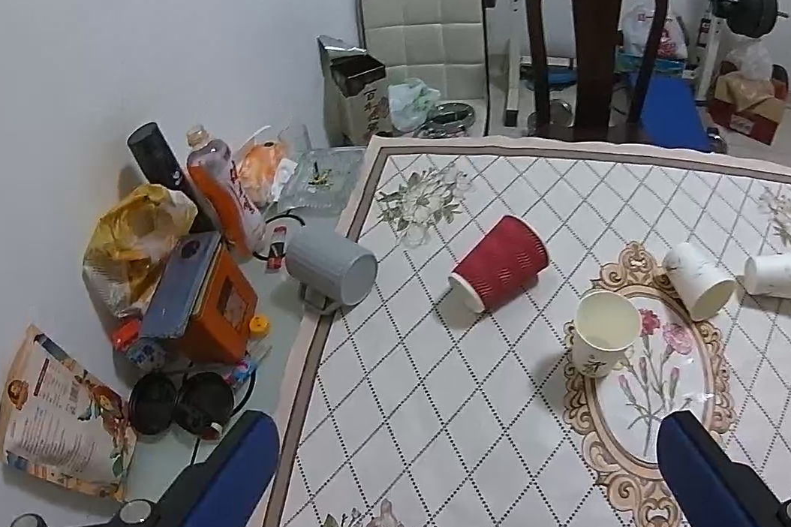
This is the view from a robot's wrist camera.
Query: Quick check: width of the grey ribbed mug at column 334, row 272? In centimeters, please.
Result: around 12.6 cm
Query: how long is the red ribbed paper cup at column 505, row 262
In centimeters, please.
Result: around 12.1 cm
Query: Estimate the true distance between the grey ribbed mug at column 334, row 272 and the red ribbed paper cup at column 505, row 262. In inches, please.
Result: around 8.4 in
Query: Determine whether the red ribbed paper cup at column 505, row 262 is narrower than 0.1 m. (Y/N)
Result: Y
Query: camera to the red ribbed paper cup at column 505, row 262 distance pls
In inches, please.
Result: around 22.2 in
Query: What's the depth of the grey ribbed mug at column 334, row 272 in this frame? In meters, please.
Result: around 0.563 m
